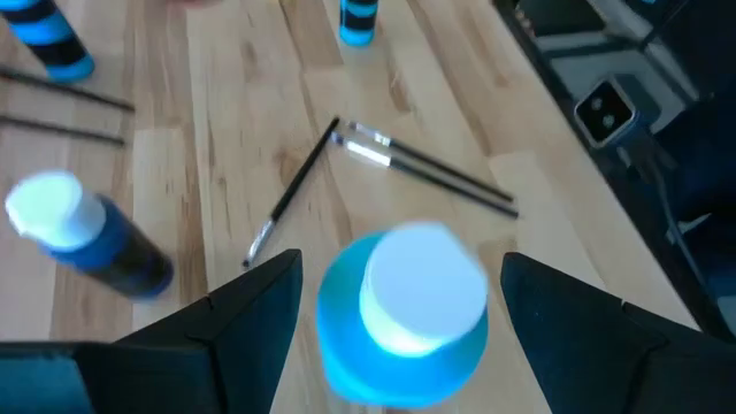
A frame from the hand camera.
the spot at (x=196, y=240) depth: 9.8 in
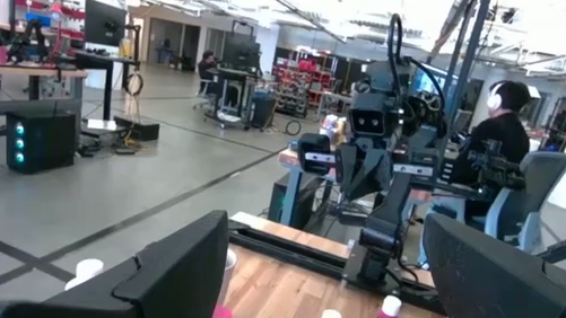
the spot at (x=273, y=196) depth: 101.8 in
